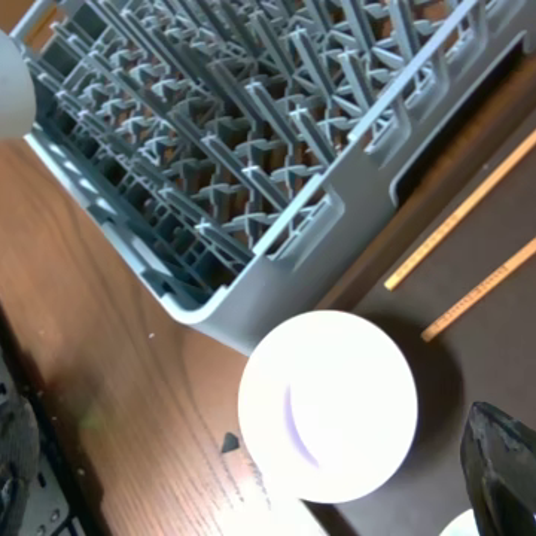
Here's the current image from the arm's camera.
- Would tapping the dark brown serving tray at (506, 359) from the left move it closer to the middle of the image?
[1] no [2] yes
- 1
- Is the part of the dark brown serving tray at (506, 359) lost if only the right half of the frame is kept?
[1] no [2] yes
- 1
